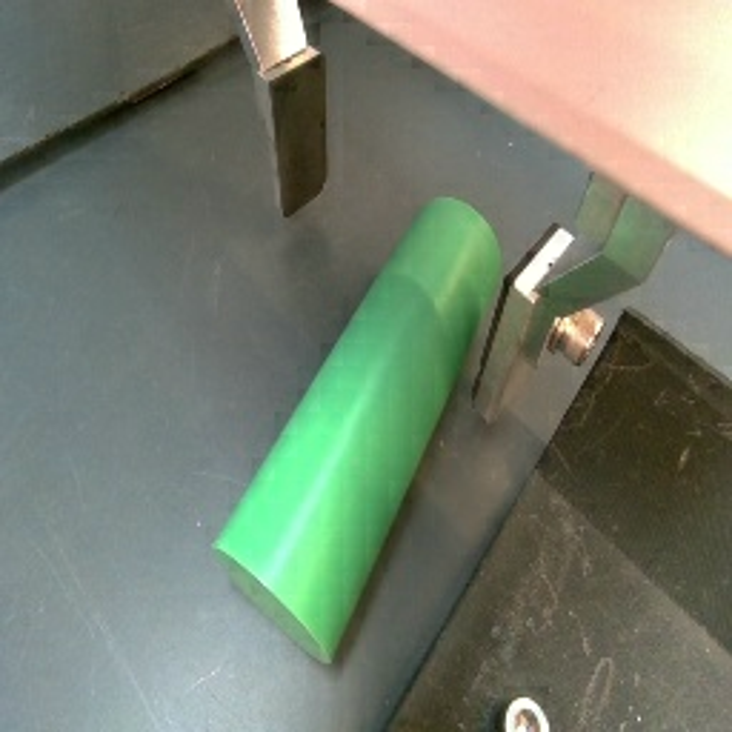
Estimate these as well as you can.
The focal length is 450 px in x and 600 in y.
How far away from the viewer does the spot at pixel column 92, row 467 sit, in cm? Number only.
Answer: 12.9
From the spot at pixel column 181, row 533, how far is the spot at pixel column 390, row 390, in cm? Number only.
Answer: 6.4
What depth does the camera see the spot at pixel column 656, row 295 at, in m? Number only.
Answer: 0.166
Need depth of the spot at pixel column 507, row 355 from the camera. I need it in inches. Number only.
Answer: 4.9
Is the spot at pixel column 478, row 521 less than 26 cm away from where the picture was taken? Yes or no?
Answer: yes
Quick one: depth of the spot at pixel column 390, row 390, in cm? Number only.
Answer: 11.1
